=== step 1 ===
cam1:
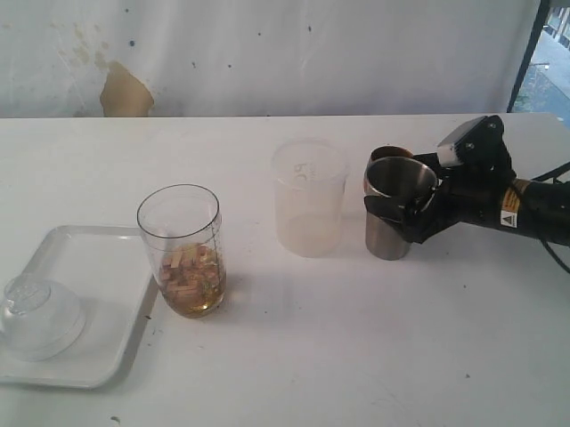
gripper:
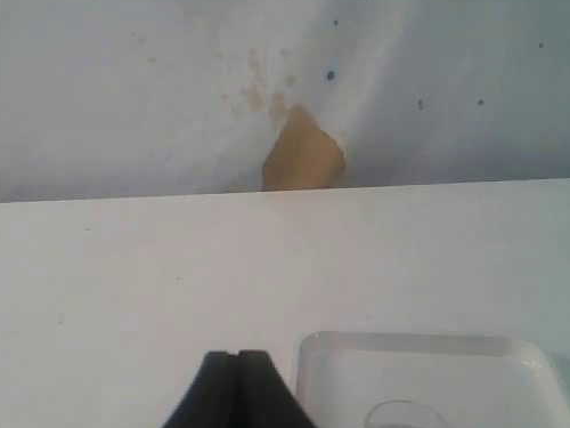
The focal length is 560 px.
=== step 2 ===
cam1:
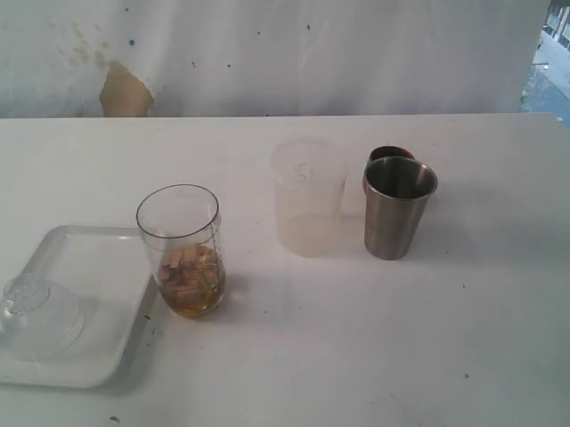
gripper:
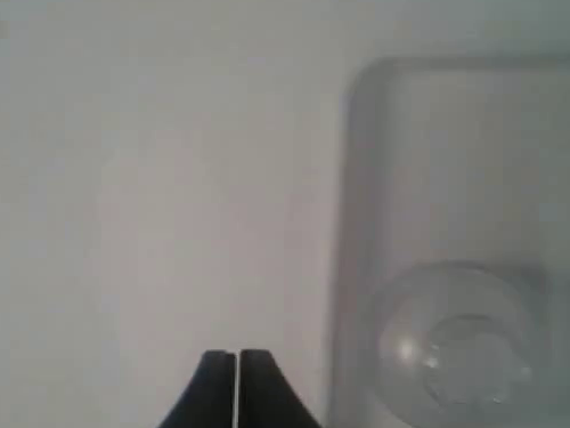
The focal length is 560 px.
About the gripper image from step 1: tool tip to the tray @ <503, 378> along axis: 0.230 m
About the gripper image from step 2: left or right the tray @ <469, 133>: Right
